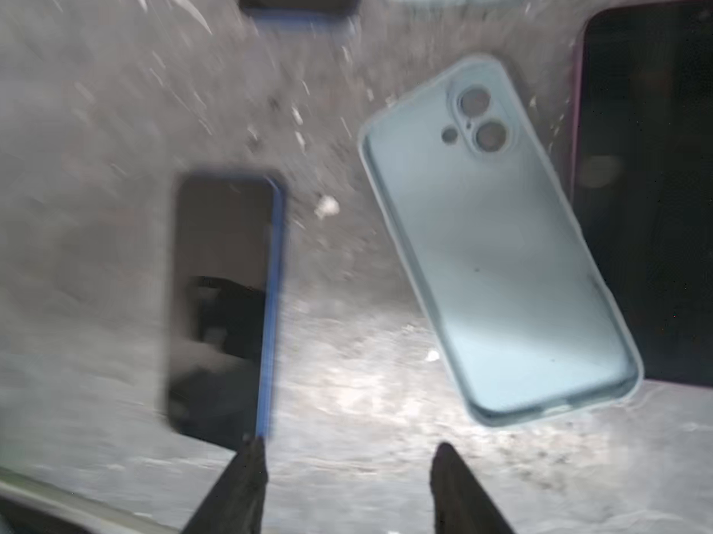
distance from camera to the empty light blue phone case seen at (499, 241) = 18.3 cm
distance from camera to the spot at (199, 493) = 24.1 cm
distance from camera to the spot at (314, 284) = 21.1 cm
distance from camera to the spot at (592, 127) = 16.3 cm
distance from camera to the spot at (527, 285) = 18.2 cm
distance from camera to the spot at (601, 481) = 18.0 cm
